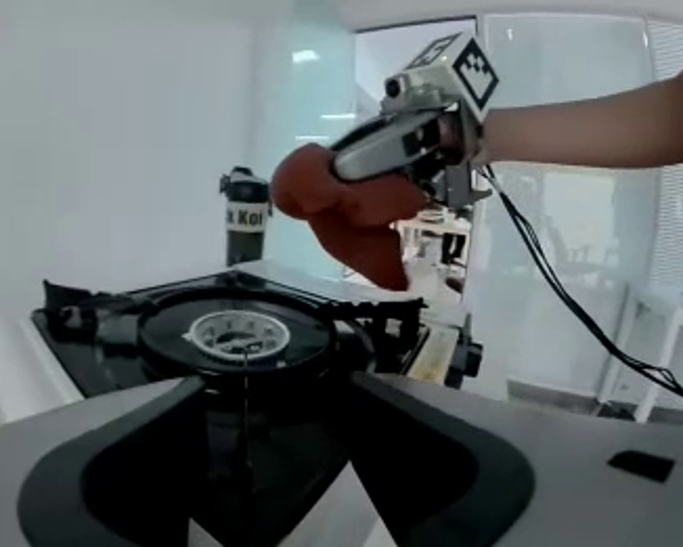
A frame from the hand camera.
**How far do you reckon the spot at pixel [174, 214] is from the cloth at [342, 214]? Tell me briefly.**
About 0.997 meters apart.

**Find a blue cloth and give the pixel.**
I can't see the blue cloth here.

